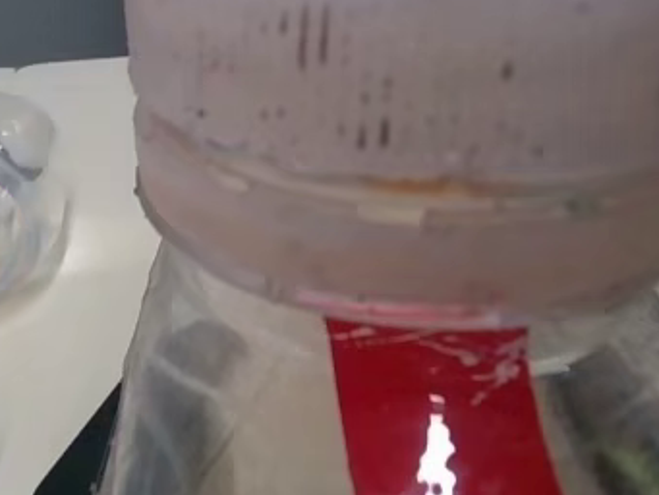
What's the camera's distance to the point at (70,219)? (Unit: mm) 354 mm
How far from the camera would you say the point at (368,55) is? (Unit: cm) 6.4 cm
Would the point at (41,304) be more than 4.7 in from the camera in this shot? yep
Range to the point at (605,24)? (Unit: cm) 6.1 cm
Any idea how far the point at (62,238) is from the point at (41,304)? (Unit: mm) 50 mm
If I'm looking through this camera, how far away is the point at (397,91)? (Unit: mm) 65 mm
